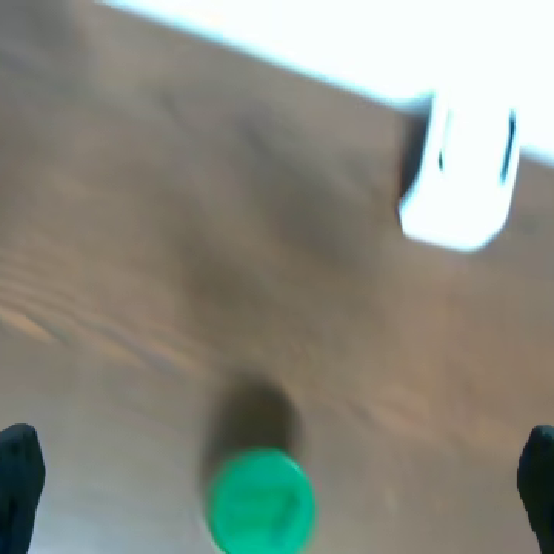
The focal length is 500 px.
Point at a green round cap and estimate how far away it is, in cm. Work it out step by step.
Location: (260, 502)
Edges: (210, 501), (314, 501)
Size in pixels = 314 − 210 = 104 px
True size ≈ 6.5 cm
Distance from the camera = focal length × true size / size in pixels = 500 × 6.5 / 104 = 31.2 cm
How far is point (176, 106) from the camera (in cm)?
47.9
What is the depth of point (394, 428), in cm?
42.3
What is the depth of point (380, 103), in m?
0.541
